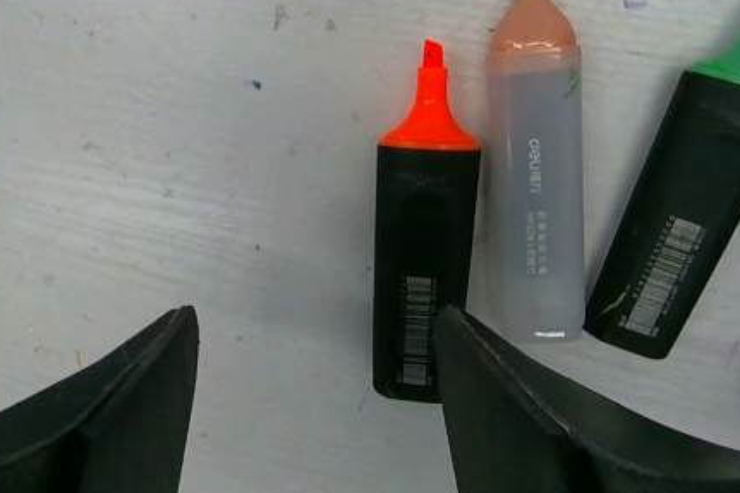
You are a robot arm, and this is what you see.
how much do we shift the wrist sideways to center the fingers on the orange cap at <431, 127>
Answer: Right 30 mm
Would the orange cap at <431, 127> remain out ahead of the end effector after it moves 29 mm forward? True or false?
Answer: True
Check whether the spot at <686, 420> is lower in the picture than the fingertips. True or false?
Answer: True
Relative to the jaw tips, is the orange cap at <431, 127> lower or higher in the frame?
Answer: Higher
